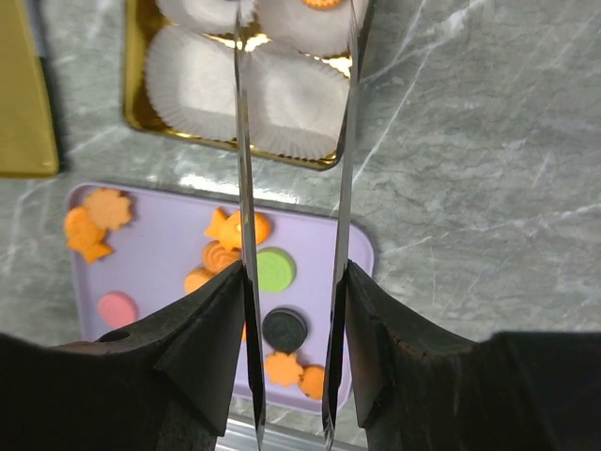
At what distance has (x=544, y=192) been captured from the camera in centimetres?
29.5

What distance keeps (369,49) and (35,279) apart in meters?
0.436

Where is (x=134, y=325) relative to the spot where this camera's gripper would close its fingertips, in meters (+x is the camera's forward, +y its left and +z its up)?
(-0.065, 0.034, -0.005)

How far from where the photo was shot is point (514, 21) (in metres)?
0.262

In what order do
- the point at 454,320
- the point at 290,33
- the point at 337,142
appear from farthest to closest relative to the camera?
the point at 454,320 > the point at 337,142 > the point at 290,33

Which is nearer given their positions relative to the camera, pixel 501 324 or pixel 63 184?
pixel 501 324

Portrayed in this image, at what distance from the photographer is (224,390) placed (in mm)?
111

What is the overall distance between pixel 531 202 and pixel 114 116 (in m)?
0.373

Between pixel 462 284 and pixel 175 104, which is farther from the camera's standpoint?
pixel 462 284

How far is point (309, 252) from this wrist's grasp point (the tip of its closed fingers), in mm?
196

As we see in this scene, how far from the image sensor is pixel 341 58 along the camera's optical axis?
0.889 feet

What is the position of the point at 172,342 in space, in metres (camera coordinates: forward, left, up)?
(0.072, 0.027, -0.023)

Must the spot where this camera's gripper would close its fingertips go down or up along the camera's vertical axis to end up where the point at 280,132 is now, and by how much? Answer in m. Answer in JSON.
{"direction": "up", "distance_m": 0.094}

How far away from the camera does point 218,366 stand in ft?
0.338

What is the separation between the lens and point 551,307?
1.068 ft

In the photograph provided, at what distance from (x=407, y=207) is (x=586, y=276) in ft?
0.536

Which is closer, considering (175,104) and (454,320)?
(175,104)

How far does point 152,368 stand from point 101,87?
347 millimetres

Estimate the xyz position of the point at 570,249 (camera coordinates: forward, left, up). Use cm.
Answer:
(30.6, -22.1, -2.2)

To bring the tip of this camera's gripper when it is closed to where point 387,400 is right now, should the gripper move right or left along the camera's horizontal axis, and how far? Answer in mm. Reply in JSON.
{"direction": "right", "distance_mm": 20}

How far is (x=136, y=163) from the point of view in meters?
0.350

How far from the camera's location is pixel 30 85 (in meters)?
0.339

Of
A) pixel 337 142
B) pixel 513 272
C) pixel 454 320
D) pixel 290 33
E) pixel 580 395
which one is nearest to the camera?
pixel 580 395

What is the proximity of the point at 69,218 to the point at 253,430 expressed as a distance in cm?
31.4

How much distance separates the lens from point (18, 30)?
325 millimetres

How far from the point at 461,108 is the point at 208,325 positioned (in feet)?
0.876

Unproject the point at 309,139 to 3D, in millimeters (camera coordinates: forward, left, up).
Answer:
(304, -2, 69)
